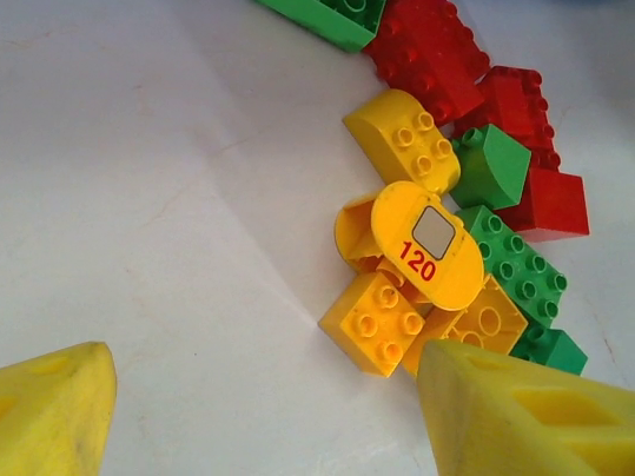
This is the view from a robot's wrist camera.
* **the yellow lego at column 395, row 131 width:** 1.4 inches.
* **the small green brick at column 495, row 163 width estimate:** 1.3 inches.
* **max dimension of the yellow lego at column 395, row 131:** 2.3 inches.
